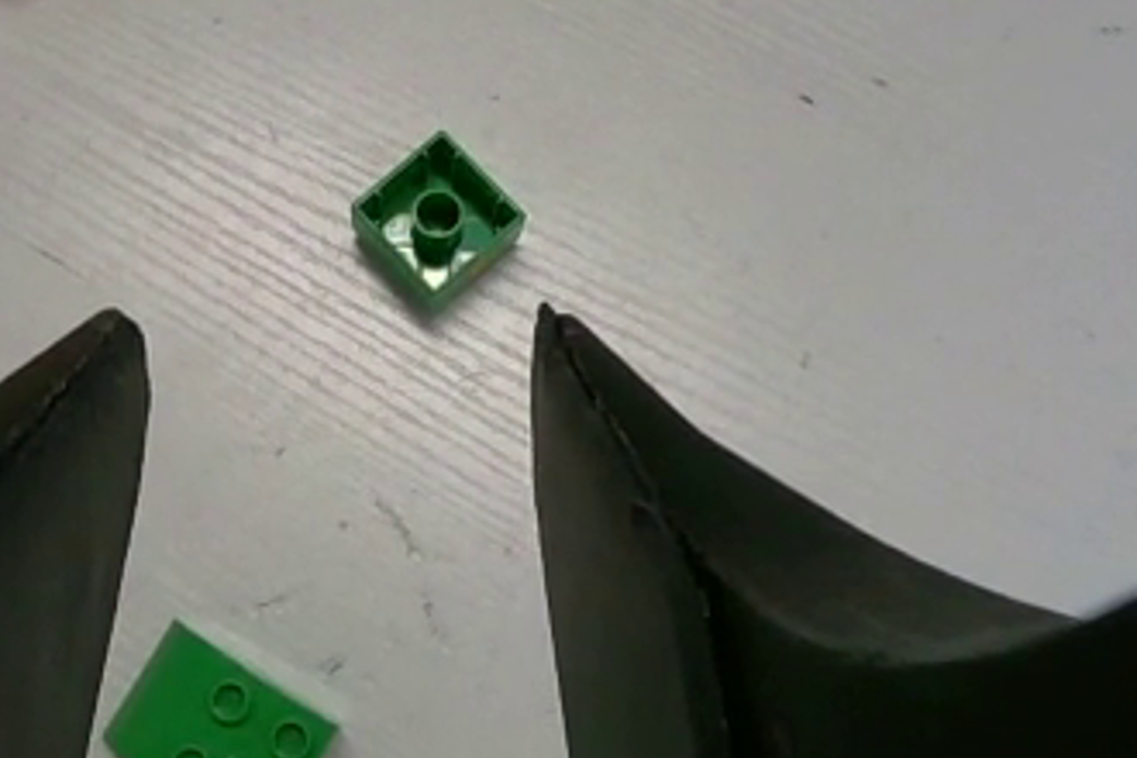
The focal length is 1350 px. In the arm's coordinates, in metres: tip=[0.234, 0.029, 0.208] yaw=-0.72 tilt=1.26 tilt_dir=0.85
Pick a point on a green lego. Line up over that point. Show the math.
Green lego: pixel (229, 745)
Where the gripper would land: (362, 551)
Offset right in the image ≈ -0.029 m
Offset up in the image ≈ -0.046 m
Image right, in the arm's axes = (cos(yaw), sin(yaw)) = (cos(-0.72), sin(-0.72)) = (0.752, -0.659)
Image up, in the arm's axes = (-sin(yaw), cos(yaw)) = (0.659, 0.752)
Move = offset right × image right + offset up × image up = -0.029 × (0.752, -0.659) + (-0.046) × (0.659, 0.752) = (-0.052, -0.015) m
New position = tip + move = (0.234, 0.029) + (-0.052, -0.015) = (0.182, 0.014) m
Distance to move = √((-0.052)² + (-0.015)²) = 0.054 m
Lined up to begin with (within 0.02 m)? 0.054 ≥ 0.02, so no
